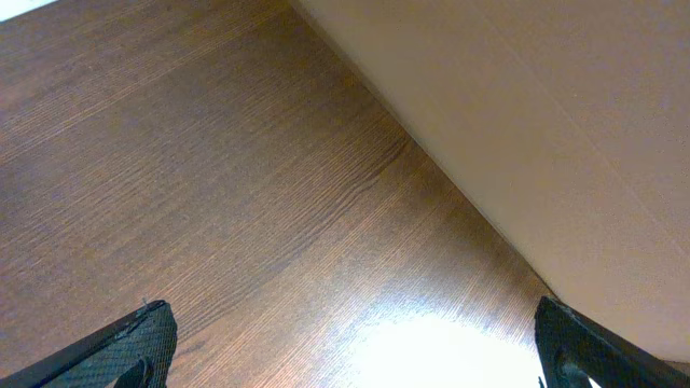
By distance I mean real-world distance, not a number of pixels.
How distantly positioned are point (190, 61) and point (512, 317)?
555mm

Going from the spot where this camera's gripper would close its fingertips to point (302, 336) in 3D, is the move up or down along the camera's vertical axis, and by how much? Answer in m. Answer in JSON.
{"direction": "down", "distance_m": 0.128}

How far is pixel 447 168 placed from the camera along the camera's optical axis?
0.517 metres

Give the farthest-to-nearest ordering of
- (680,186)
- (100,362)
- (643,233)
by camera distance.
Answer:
1. (643,233)
2. (680,186)
3. (100,362)

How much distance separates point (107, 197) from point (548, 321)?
42.8cm

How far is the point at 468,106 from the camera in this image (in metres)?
0.430

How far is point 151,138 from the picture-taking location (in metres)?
0.413

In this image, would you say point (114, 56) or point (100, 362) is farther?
point (114, 56)

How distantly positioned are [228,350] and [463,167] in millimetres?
378

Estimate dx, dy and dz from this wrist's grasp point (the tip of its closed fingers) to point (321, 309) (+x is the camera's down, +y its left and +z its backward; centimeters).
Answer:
(10.2, 2.3, -31.4)

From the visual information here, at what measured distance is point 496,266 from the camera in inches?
19.54

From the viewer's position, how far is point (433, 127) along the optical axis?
1.612 feet

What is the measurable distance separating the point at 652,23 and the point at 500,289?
0.346 meters

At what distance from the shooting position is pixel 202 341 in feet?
1.199

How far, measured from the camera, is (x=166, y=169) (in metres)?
0.407

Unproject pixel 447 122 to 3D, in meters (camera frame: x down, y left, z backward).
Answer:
(-0.095, -0.142, -0.469)

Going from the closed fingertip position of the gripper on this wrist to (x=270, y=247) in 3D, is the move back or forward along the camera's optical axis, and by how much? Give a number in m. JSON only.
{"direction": "forward", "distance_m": 0.319}

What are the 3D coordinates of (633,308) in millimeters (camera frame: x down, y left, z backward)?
(141, -355, -422)

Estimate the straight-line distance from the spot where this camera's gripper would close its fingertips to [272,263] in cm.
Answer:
32.8

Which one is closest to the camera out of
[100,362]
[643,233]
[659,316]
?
[100,362]

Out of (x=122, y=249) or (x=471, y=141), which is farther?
(x=471, y=141)

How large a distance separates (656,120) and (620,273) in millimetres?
202

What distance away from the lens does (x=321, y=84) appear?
1.657 ft

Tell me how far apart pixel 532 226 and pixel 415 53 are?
0.276 metres

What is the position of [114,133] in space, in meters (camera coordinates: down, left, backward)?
(-0.069, 0.264, -0.403)

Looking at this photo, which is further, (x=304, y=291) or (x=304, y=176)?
(x=304, y=176)

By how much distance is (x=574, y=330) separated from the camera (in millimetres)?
75
